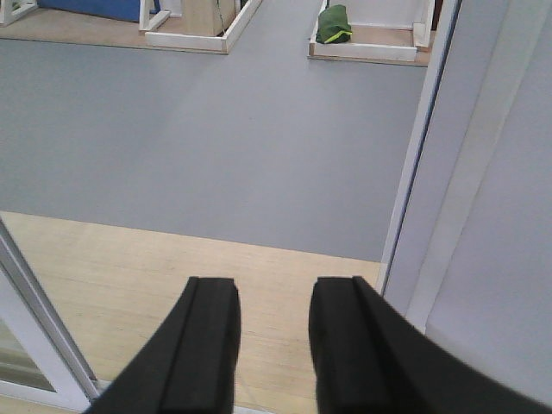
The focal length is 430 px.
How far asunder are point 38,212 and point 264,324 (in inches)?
37.99

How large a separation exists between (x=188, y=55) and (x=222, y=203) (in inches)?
56.25

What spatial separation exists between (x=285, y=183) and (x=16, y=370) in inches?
41.84

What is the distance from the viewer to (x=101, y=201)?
1.630 m

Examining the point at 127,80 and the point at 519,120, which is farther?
the point at 127,80

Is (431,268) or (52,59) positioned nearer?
(431,268)

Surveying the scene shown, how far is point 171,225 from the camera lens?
1539 mm

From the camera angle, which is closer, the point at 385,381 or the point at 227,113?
the point at 385,381

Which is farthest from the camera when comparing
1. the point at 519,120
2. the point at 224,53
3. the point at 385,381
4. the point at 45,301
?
the point at 224,53

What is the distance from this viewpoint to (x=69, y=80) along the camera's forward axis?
2.415 meters

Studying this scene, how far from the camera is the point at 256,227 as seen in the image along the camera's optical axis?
1533 millimetres

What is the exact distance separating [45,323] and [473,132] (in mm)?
787

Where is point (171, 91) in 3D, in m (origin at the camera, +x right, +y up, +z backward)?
(-0.567, 0.550, -2.313)

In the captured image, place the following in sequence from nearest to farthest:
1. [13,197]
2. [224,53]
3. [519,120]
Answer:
1. [519,120]
2. [13,197]
3. [224,53]

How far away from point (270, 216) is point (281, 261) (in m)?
0.232

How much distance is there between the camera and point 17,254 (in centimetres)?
70.7

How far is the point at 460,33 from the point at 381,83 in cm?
215.6

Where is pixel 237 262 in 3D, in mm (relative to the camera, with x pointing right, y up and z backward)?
(-126, -226, -1392)

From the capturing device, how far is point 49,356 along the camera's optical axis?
0.865m

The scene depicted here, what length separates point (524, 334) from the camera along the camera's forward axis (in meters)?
0.540

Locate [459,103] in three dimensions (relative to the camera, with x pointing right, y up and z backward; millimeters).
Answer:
(156, 76, -366)

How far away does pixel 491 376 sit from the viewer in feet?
2.038

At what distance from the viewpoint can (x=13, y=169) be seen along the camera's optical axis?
178.7 centimetres
